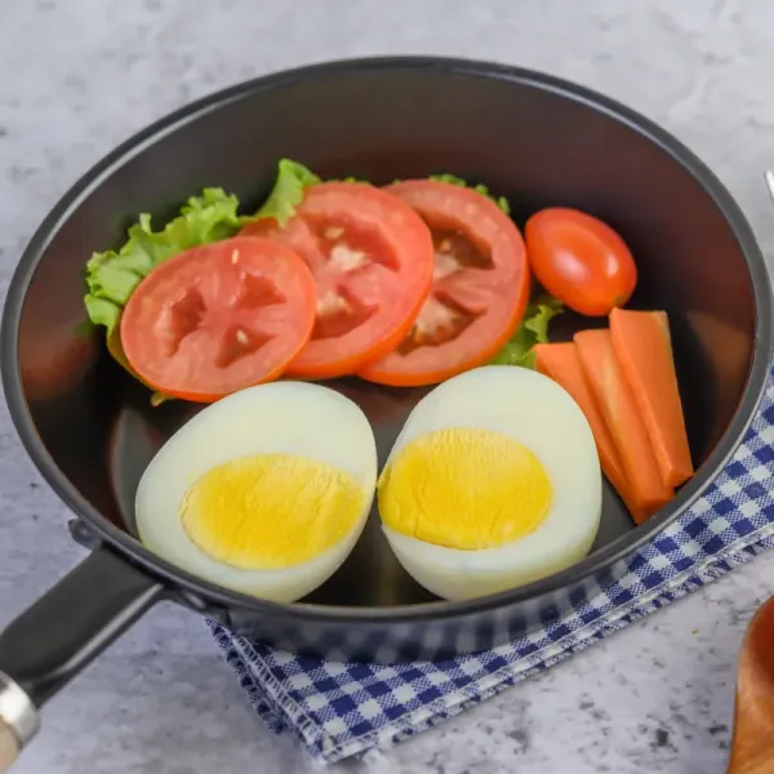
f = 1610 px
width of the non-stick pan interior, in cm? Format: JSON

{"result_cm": 16.6}

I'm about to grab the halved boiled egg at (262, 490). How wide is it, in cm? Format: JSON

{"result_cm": 4.5}

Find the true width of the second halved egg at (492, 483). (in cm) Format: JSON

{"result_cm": 4.7}

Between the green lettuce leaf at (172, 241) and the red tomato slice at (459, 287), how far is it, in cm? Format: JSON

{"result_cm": 7.0}

